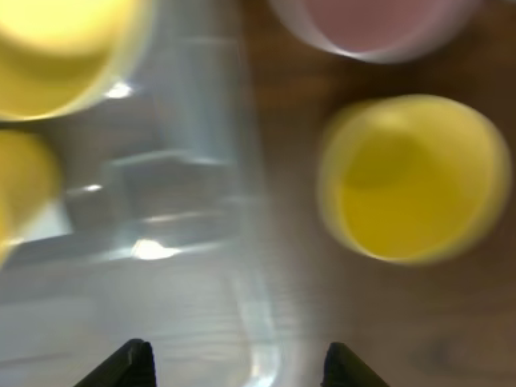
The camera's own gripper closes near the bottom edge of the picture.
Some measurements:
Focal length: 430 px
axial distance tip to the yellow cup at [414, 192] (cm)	14.4
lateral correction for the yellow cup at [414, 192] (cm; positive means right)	9.5
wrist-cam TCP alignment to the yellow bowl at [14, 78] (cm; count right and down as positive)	-12.0, -4.4
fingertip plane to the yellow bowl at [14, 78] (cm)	17.1
